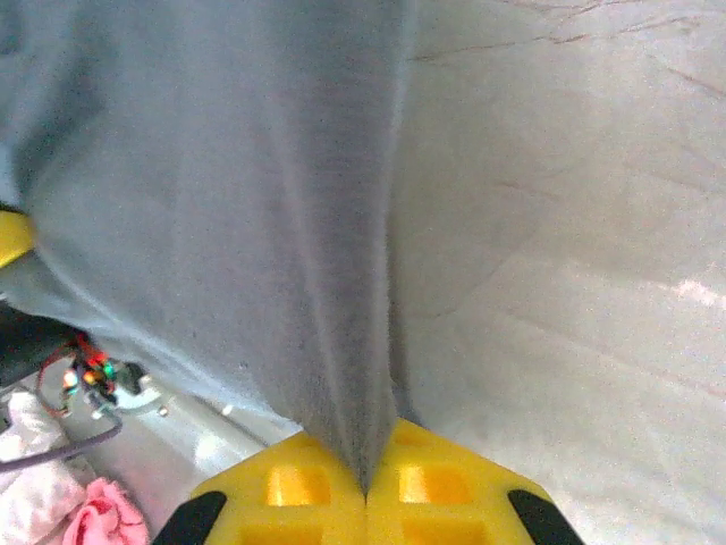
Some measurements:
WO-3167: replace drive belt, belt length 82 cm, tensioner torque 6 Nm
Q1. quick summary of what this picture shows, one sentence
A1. A wrist-camera view of yellow gripper jaws pinching a large grey-blue cloth over a pale surface, with wiring, small lights and pink and white fabric at the lower left.

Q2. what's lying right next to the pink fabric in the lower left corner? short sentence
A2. White fabric is lying next to the pink fabric.

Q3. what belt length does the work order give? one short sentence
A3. The belt length is 82 cm.

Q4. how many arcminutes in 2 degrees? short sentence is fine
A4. There are 120 arcminutes in 2 degrees.

Q5. How far away does the surface at (668,52) sit from the point where this was shot?
A5. Its depth is about 9 cm.

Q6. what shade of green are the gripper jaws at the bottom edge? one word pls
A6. Yellow

